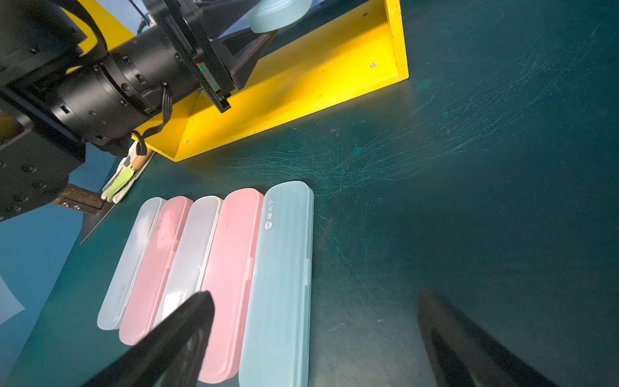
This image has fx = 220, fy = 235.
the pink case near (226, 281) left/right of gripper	left
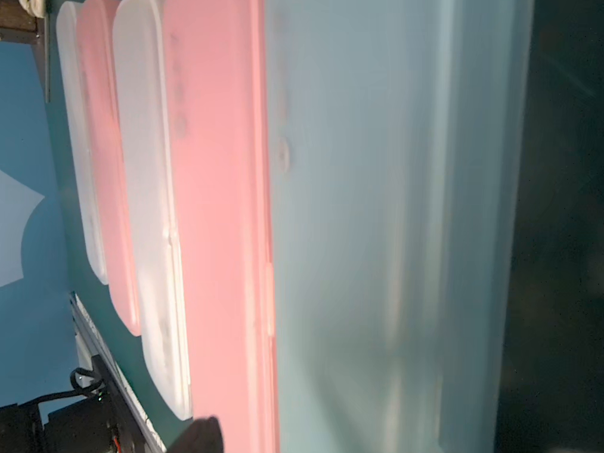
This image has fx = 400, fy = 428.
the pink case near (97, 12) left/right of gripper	left
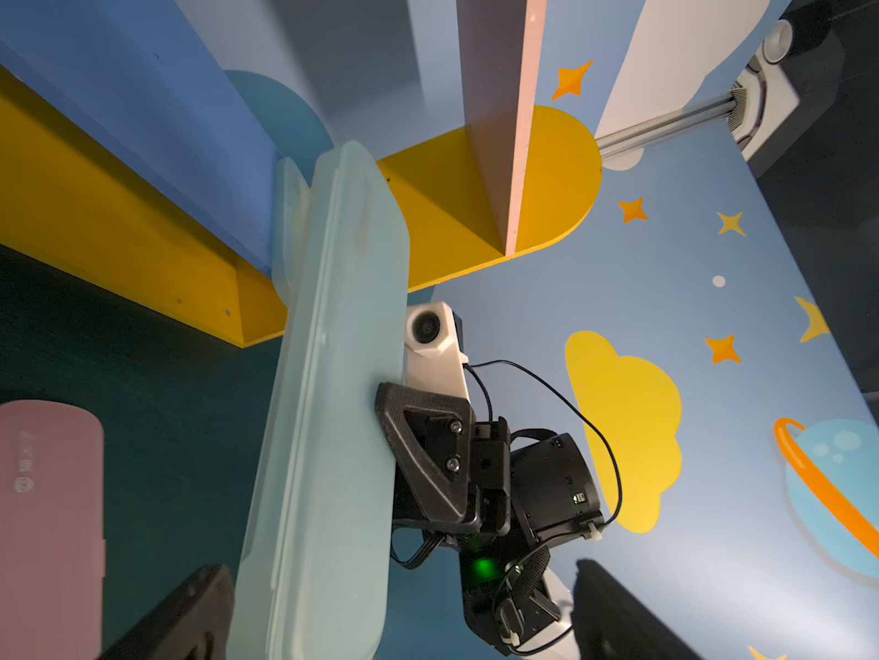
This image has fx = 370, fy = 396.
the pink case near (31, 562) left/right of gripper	left
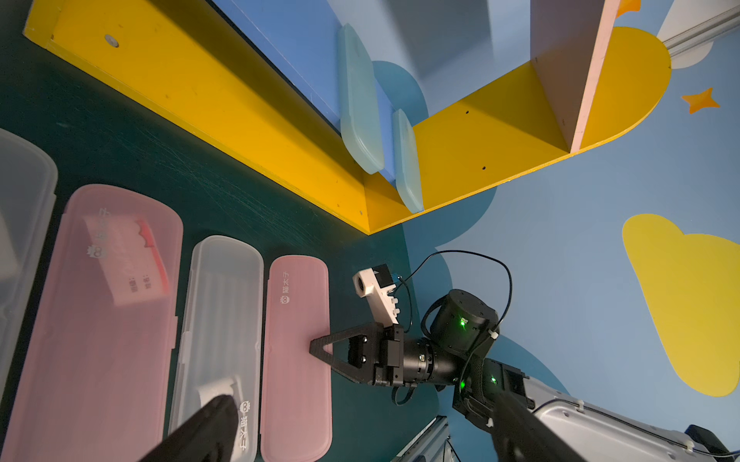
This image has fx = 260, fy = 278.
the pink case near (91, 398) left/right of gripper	left
